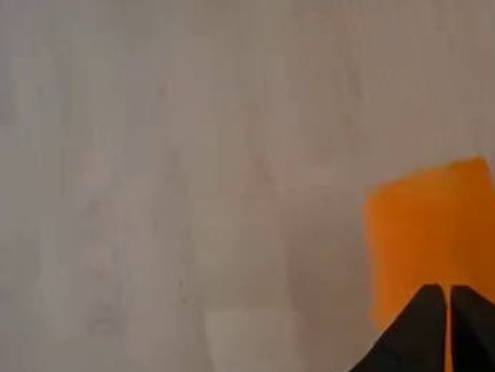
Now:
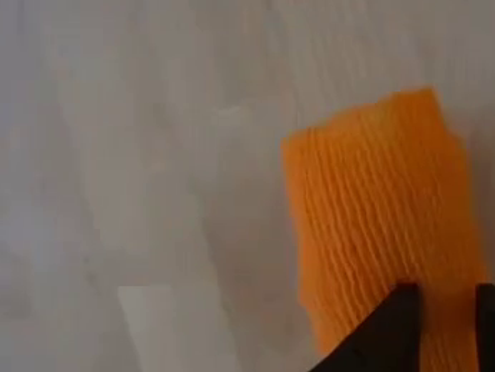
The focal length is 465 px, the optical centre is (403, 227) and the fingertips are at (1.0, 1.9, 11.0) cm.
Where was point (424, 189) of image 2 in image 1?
[475, 236]
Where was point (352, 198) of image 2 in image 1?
[418, 241]
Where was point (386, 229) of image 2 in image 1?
[445, 267]
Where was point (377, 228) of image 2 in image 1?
[438, 266]
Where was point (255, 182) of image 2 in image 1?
[334, 227]
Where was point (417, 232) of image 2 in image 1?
[469, 271]
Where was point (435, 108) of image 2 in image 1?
[486, 172]
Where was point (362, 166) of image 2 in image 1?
[427, 215]
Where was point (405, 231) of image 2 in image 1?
[460, 269]
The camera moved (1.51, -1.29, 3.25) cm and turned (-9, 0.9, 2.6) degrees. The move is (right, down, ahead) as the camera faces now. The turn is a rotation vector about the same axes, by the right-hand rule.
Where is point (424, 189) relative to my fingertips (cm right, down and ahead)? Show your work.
Match in image 1: (475, 236)
Lens distortion: small
Corrected for the turn = (475, 236) rotated by (9, -0.9, -2.6) degrees = (467, 159)
Parallax in x = 467 - 424 = 43 px
Pixels from centre = 467 - 403 = 64 px
Depth = (focal length * move right - pixels from centre * move ahead) / parallax = (465 * 1.51 - 64 * 3.25) / 43 = (702.15 - 208) / 43 = 494.15 / 43 = 11.5 cm
Right of the camera = (x - centre x) * depth / focal length = (424 - 403) * 11.5 / 465 = 0.5 cm
Down from the camera = (y - centre y) * depth / focal length = (189 - 227) * 11.5 / 465 = -0.9 cm
From the fingertips = (right, down, depth) - fingertips = (0.5, -0.9, 11.5) - (1.0, 1.9, 11.0) = (-0.5, -2.8, 0.5) cm
Is that point where the fingertips would close? no
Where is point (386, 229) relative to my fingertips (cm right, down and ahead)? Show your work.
Match in image 1: (445, 267)
Lens distortion: small
Corrected for the turn = (445, 267) rotated by (9, -0.9, -2.6) degrees = (438, 192)
Parallax in x = 438 - 386 = 52 px
Pixels from centre = 438 - 403 = 35 px
Depth = (focal length * move right - pixels from centre * move ahead) / parallax = (465 * 1.51 - 35 * 3.25) / 52 = (702.15 - 113.75) / 52 = 588.4 / 52 = 11.3 cm
Right of the camera = (x - centre x) * depth / focal length = (386 - 403) * 11.3 / 465 = -0.4 cm
Down from the camera = (y - centre y) * depth / focal length = (229 - 227) * 11.3 / 465 = 0.0 cm
From the fingertips = (right, down, depth) - fingertips = (-0.4, 0.0, 11.3) - (1.0, 1.9, 11.0) = (-1.4, -1.9, 0.3) cm
Is that point where the fingertips would close? maybe
